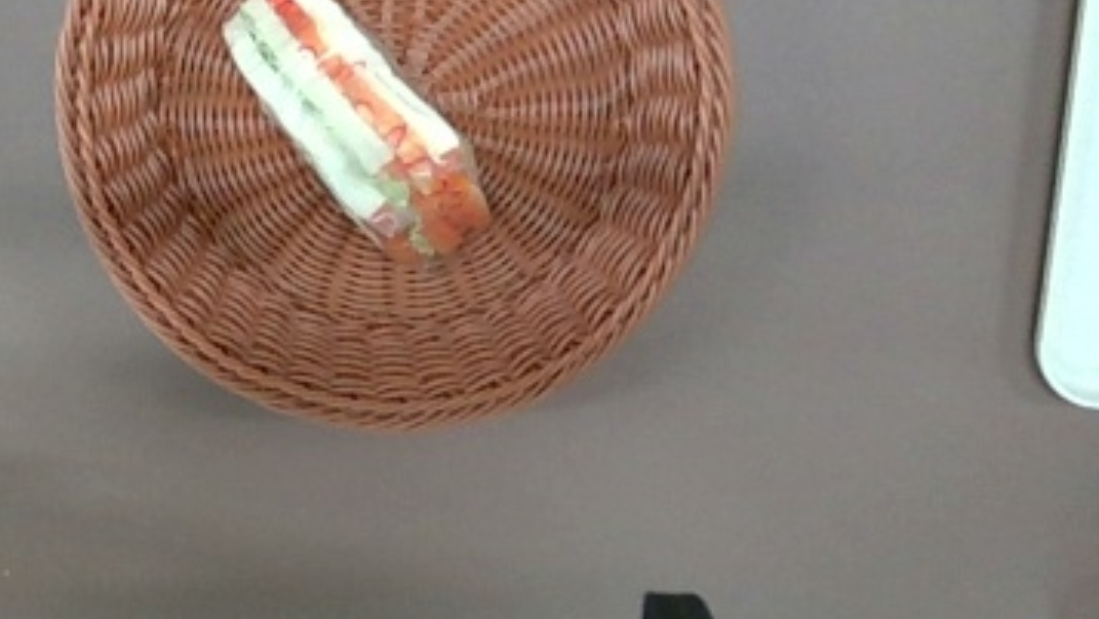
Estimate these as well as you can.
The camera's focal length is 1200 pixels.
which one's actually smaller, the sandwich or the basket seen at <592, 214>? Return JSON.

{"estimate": "sandwich"}

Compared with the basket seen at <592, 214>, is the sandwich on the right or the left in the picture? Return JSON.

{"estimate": "left"}

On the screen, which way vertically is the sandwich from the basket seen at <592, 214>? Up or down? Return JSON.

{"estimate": "up"}

